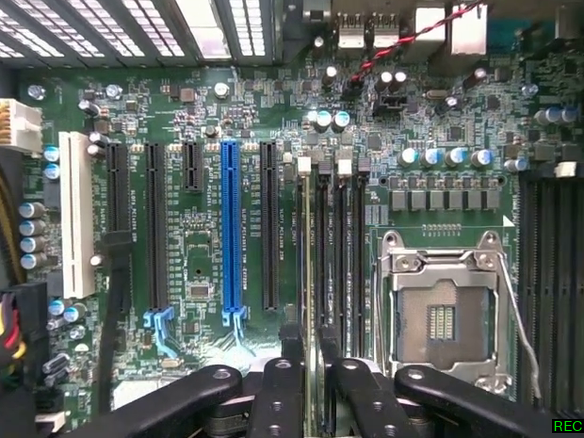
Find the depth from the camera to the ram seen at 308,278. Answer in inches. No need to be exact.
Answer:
8
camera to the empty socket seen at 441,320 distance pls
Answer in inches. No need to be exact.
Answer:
8
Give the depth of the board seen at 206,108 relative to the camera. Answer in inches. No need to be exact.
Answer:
8
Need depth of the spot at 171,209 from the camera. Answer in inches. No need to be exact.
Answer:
8
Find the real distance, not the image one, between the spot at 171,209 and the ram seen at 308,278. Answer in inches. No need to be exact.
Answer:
3
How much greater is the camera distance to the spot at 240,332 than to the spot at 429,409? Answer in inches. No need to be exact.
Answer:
4
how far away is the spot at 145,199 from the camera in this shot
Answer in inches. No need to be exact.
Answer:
8
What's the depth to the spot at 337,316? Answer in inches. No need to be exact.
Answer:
8
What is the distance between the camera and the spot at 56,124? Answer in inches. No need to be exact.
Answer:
8
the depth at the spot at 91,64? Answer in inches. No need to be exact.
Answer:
8
